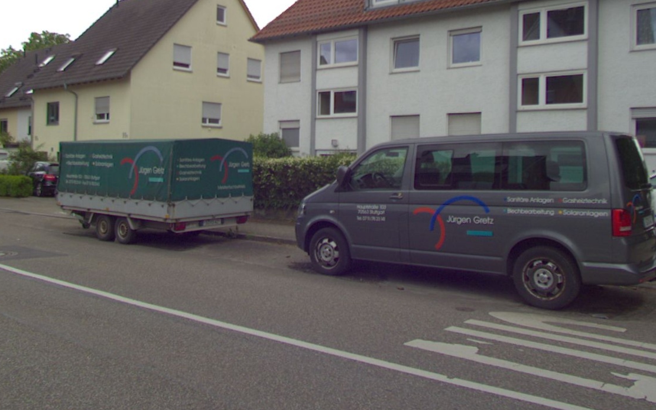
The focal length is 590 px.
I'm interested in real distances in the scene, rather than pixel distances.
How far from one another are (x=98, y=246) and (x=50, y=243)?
1.24 m

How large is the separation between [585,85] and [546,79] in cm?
113

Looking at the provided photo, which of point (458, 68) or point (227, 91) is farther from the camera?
point (227, 91)

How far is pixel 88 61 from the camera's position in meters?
30.5

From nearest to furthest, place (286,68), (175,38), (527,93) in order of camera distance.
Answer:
(527,93) → (286,68) → (175,38)

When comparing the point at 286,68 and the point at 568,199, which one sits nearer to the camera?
the point at 568,199

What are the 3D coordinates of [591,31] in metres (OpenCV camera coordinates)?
(8.92, -5.78, 20.41)

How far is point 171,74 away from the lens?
94.0 ft

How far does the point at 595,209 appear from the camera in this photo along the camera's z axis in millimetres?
6481

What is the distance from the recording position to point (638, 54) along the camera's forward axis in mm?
16521

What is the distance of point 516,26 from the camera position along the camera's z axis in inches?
713

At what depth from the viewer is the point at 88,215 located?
12613 millimetres

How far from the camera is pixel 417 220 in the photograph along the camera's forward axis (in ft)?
25.1

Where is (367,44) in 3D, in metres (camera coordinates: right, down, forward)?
(1.48, -5.80, 21.62)

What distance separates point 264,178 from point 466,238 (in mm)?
7885

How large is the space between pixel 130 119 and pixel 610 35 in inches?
786

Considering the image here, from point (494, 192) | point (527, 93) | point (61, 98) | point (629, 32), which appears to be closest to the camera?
point (494, 192)

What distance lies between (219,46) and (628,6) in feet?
67.4

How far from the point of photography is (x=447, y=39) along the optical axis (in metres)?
19.8

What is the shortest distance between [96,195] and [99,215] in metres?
0.42

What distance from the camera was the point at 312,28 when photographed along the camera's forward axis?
22.8 m

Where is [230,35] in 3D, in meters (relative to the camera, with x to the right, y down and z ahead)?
(-5.39, -9.11, 31.73)

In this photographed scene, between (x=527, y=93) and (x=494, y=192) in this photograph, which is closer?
(x=494, y=192)
